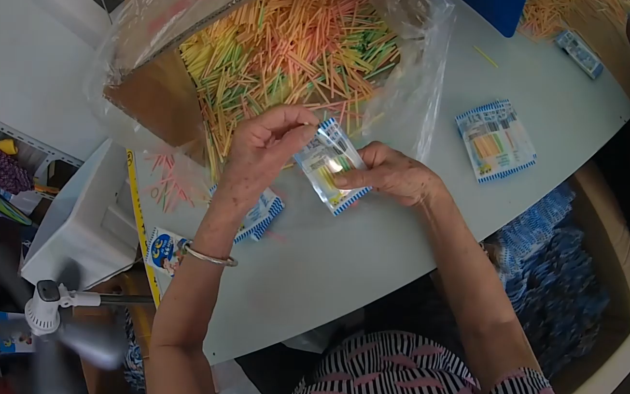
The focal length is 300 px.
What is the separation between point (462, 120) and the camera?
14.89 inches

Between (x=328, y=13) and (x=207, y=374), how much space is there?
56.9 centimetres

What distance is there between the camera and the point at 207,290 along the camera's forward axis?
292 mm

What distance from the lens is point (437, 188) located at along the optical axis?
1.039ft

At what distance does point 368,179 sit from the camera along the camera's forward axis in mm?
319

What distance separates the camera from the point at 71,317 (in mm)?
731

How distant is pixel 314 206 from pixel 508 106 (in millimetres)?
343

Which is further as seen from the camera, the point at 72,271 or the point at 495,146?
the point at 72,271

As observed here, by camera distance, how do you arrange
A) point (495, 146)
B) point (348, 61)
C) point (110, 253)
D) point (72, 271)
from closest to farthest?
point (495, 146) → point (348, 61) → point (72, 271) → point (110, 253)

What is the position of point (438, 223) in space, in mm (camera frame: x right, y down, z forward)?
(143, 30, 320)

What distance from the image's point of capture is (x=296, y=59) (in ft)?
1.486

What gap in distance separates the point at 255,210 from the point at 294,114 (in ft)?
0.602

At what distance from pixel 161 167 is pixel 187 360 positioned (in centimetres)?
38.1

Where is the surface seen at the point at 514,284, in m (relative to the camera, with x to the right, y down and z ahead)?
(0.417, 0.175, 0.493)

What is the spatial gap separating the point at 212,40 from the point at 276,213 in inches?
13.92

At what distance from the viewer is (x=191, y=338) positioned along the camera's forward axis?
0.968 ft

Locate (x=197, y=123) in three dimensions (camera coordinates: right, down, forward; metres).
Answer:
(-0.189, -0.120, 0.445)

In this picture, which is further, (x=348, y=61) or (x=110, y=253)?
(x=110, y=253)

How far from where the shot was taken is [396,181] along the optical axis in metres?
0.312

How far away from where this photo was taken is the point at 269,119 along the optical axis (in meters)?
0.272

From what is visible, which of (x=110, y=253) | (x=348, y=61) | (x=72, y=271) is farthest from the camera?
(x=110, y=253)

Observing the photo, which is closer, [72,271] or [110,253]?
[72,271]

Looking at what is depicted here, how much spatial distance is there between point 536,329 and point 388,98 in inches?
22.14
